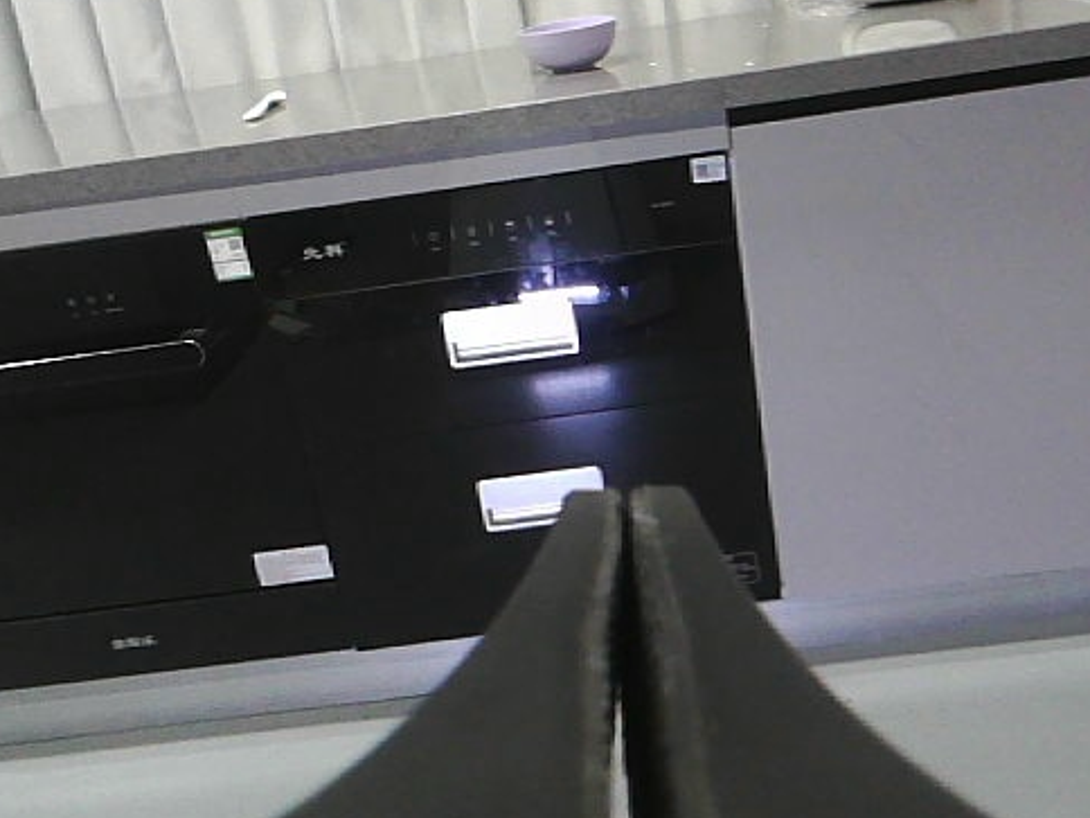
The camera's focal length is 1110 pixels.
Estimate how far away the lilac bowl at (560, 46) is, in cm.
145.0
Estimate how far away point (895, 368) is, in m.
1.39
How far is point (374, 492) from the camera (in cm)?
146.4
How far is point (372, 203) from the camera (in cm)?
132.9
